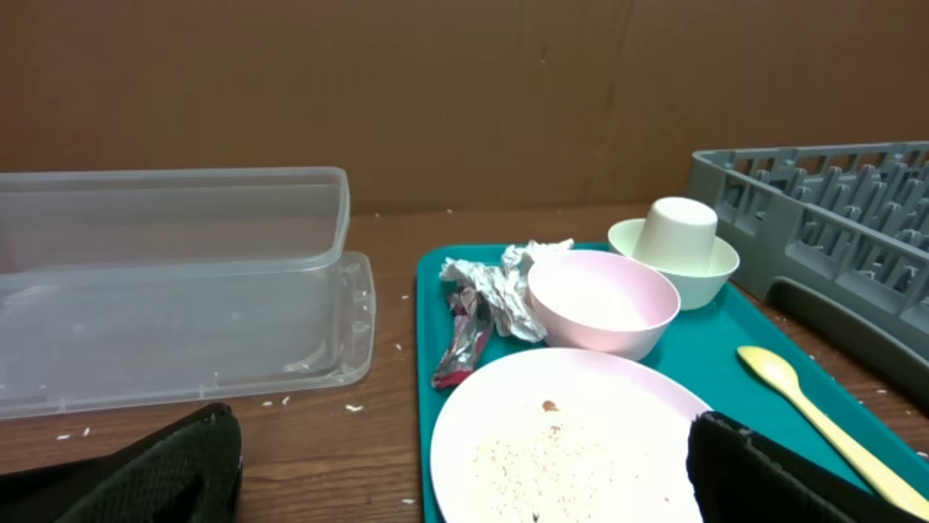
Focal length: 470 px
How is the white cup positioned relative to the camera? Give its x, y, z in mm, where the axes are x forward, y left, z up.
(416, -188, 28)

